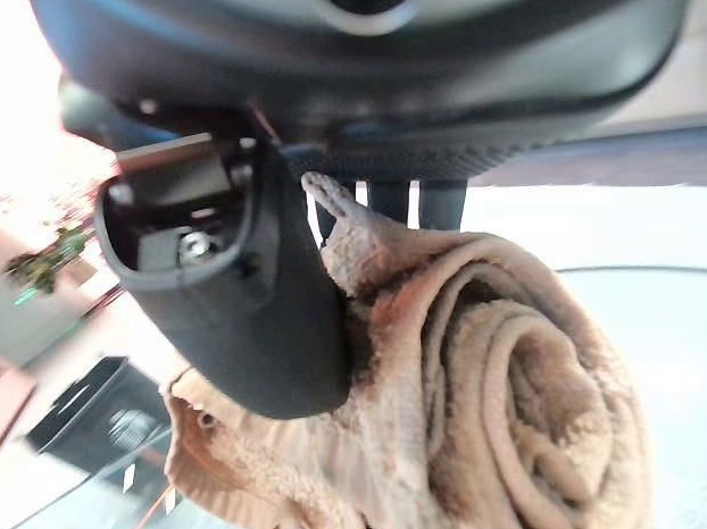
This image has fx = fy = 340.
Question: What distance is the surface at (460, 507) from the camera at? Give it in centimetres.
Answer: 6.7

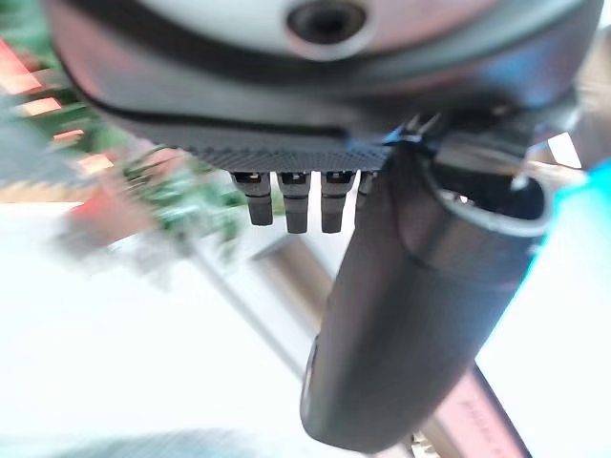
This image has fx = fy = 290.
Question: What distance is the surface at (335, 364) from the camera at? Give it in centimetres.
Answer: 7.7

